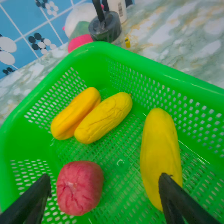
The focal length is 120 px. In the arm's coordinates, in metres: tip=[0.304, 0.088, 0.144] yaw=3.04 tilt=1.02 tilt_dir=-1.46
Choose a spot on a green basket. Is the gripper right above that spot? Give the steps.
Green basket: pixel (166, 81)
Spot straight below the gripper: (128, 182)
Offset right in the image ≈ 0.073 m
Offset up in the image ≈ 0.104 m
Image right, in the arm's axes = (cos(yaw), sin(yaw)) = (cos(3.04), sin(3.04)) = (-0.995, 0.101)
Image up, in the arm's axes = (-sin(yaw), cos(yaw)) = (-0.101, -0.995)
Move = offset right · image right + offset up · image up = 0.073 · (-0.995, 0.101) + 0.104 · (-0.101, -0.995) = (-0.083, -0.096) m
Target = tip + move = (0.304, 0.088) + (-0.083, -0.096) = (0.221, -0.008) m
Length of the move = √((-0.083)² + (-0.096)²) = 0.127 m
Lined up (within 0.02 m)? 0.127 ≥ 0.02, so no
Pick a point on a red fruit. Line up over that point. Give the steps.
Red fruit: pixel (79, 188)
Spot straight below the gripper: (128, 182)
Offset right in the image ≈ -0.055 m
Offset up in the image ≈ -0.008 m
Image right, in the arm's axes = (cos(yaw), sin(yaw)) = (cos(3.04), sin(3.04)) = (-0.995, 0.101)
Image up, in the arm's axes = (-sin(yaw), cos(yaw)) = (-0.101, -0.995)
Move = offset right · image right + offset up · image up = -0.055 · (-0.995, 0.101) + (-0.008) · (-0.101, -0.995) = (0.056, 0.002) m
Target = tip + move = (0.304, 0.088) + (0.056, 0.002) = (0.360, 0.090) m
Length of the move = √(0.056² + 0.002²) = 0.056 m
Lined up to begin with (within 0.02 m)? 0.056 ≥ 0.02, so no
